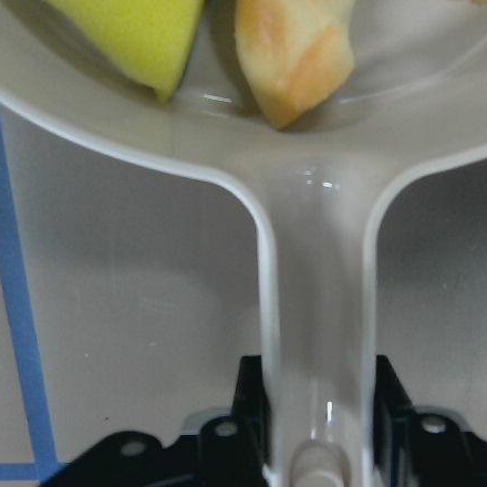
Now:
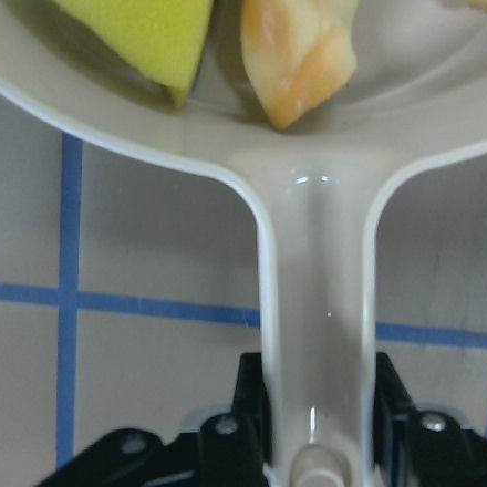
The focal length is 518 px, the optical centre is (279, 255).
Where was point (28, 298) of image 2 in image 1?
[2, 474]
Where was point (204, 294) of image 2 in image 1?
hidden
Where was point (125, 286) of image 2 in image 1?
hidden
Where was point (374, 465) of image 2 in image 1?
moved
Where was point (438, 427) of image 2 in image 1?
on the gripper
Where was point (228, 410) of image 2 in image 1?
on the gripper
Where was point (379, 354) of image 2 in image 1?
on the gripper
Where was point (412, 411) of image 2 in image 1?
on the gripper
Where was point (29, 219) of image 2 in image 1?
out of view
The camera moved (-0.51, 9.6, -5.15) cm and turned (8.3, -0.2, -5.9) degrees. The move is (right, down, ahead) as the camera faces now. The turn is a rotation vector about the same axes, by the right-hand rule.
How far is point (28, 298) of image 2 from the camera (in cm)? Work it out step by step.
In image 1: (2, 474)
Lens distortion: small
With the camera's turn undone = (2, 474) rotated by (-8.3, 0.2, 5.9) degrees = (-42, 535)
Shift in y = 535 − 298 = 237 px
Pixels from centre = 535 − 255 = 280 px
Depth = (focal length × move down − pixels from centre × move ahead) ÷ shift = (518 × 9.6 − 280 × (-5.15)) ÷ 237 = (4972.8 − (-1442)) ÷ 237 = 6414.8 ÷ 237 = 27.1 cm
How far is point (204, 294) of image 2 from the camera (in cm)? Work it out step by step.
In image 1: hidden, so can't triangulate
Estimated depth ≈ 27.1 cm
